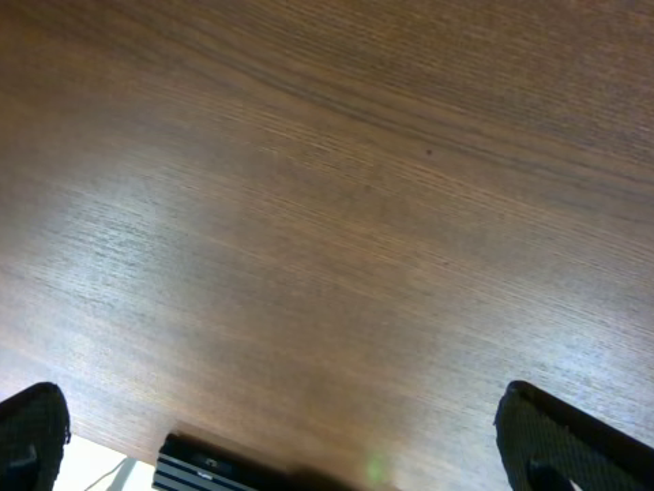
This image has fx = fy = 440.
What's the camera's distance to the point at [369, 233]? A rough figure will do.
Answer:
279 mm
Estimate the true distance between the point at [604, 445] and the point at [76, 105]. A rough figure will do.
Answer:
306 mm
Would you say the point at [604, 445] lies more than 40 mm from where the camera is? Return a boolean.
Answer:
True
